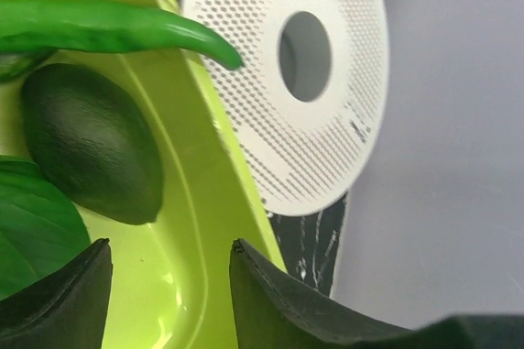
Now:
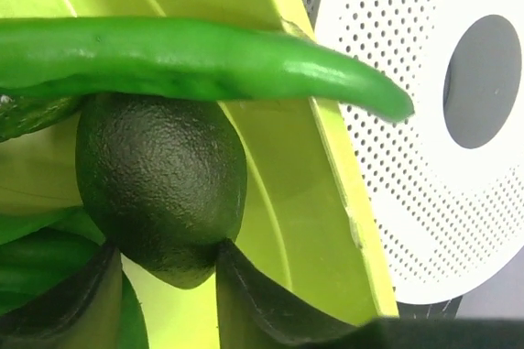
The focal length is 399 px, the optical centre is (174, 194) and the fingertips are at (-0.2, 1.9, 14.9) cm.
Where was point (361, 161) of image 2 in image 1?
[225, 101]
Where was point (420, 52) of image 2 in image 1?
[256, 30]
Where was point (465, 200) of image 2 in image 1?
[306, 137]
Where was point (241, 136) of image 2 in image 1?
[140, 86]
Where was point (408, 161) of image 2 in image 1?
[259, 105]
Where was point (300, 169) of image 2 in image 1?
[183, 103]
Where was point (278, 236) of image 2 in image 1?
[177, 164]
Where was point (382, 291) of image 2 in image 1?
[254, 201]
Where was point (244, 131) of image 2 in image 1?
[142, 82]
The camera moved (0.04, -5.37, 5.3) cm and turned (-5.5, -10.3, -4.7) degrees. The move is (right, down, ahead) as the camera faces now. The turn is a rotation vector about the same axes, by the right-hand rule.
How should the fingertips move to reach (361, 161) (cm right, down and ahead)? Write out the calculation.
Same point in image 1: (225, 101)
Lens distortion: small
Corrected for the turn = (225, 101) rotated by (5.5, 10.3, 4.7) degrees = (313, 62)
Disparity in y = 62 - 161 = -99 px
Pixels from centre = 62 - 194 = -132 px
Depth = (focal length * move down - pixels from centre * move ahead) / disparity = (399 * (-5.37) - (-132) * 5.3) / (-99) = (-2142.63 - (-699.6)) / (-99) = -1443.03 / (-99) = 14.6 cm
Right of the camera = (x - centre x) * depth / focal length = (361 - 174) * 14.6 / 399 = 6.8 cm
Down from the camera = (y - centre y) * depth / focal length = (161 - 194) * 14.6 / 399 = -1.2 cm
Offset = (right, down, depth) - fingertips = (6.8, -1.2, 14.6) - (-0.2, 1.9, 14.9) = (7.0, -3.1, -0.3) cm
Between the fingers? no
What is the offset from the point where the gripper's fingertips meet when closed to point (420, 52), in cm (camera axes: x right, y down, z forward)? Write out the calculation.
Same point in image 1: (256, 30)
Lens distortion: small
Corrected for the turn = (256, 30) rotated by (5.5, 10.3, 4.7) degrees = (357, -17)
Disparity in y = -17 - 52 = -69 px
Pixels from centre = -17 - 194 = -211 px
Depth = (focal length * move down - pixels from centre * move ahead) / disparity = (399 * (-5.37) - (-211) * 5.3) / (-69) = (-2142.63 - (-1118.3)) / (-69) = -1024.33 / (-69) = 14.8 cm
Right of the camera = (x - centre x) * depth / focal length = (420 - 174) * 14.8 / 399 = 9.1 cm
Down from the camera = (y - centre y) * depth / focal length = (52 - 194) * 14.8 / 399 = -5.3 cm
Offset = (right, down, depth) - fingertips = (9.1, -5.3, 14.8) - (-0.2, 1.9, 14.9) = (9.3, -7.2, -0.1) cm
Between the fingers? no
